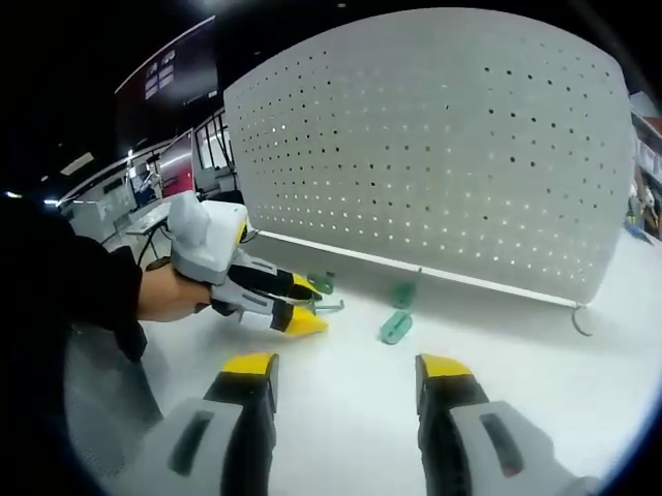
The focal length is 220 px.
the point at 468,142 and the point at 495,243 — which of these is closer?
the point at 468,142

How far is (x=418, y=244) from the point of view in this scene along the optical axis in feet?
0.97

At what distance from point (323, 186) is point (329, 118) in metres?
0.11

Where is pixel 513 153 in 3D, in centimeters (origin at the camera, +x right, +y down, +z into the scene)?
(18.5, -10.9, 16.5)

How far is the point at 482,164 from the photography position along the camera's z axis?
19.4 cm

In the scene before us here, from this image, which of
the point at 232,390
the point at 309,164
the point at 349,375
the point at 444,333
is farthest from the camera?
the point at 309,164

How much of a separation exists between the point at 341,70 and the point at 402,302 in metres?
0.32

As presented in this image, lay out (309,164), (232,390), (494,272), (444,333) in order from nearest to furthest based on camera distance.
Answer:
(232,390) < (444,333) < (494,272) < (309,164)

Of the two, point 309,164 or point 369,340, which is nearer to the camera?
point 369,340

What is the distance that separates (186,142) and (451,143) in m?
0.81

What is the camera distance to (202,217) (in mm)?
150

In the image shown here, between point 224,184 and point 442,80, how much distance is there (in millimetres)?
3169

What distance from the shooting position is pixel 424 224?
0.904 ft

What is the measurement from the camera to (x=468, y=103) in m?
0.17

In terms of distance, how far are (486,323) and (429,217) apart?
154 millimetres

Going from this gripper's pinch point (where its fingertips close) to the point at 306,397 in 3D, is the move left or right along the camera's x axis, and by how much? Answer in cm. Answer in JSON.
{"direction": "left", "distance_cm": 4.5}

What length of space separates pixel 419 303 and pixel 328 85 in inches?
12.59

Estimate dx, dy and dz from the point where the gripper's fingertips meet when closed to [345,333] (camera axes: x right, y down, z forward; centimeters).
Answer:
(-0.8, 3.5, 11.0)

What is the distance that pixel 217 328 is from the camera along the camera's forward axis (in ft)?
0.84

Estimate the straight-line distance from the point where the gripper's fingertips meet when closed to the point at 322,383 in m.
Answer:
0.10

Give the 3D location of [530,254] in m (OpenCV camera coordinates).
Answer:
(0.237, 0.001, 0.203)

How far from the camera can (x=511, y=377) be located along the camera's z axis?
143 millimetres

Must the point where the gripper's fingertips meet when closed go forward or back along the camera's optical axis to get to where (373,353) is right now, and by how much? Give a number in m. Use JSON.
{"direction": "forward", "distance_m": 0.081}

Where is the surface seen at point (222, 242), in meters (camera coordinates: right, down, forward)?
(-0.101, -0.010, 0.165)

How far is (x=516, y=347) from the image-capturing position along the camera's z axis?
0.559 ft

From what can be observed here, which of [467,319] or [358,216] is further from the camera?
[358,216]

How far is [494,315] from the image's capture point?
0.22m
